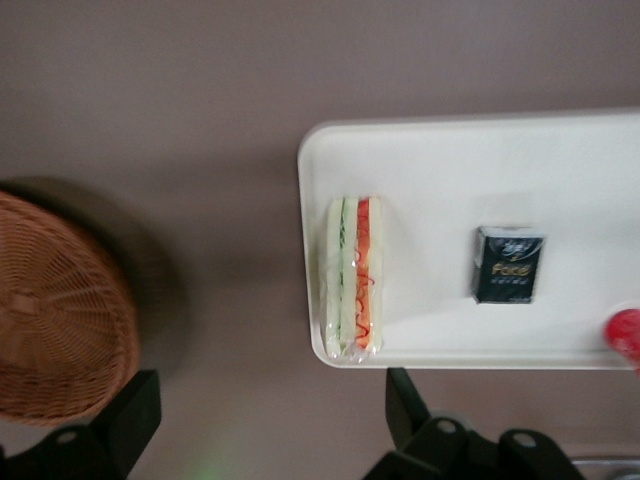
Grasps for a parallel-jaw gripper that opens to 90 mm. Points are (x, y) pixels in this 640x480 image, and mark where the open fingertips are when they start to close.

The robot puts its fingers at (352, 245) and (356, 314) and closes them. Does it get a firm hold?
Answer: No

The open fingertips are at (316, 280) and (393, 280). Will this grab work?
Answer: Yes

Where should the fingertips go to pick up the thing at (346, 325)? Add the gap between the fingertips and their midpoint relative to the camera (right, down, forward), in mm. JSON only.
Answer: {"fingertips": [[315, 280], [393, 281]], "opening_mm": 72, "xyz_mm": [29, 33, 358]}

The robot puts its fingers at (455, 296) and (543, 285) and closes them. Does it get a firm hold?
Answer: Yes

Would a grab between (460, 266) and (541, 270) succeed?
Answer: Yes

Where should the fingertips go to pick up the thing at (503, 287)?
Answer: [[459, 264], [546, 250]]

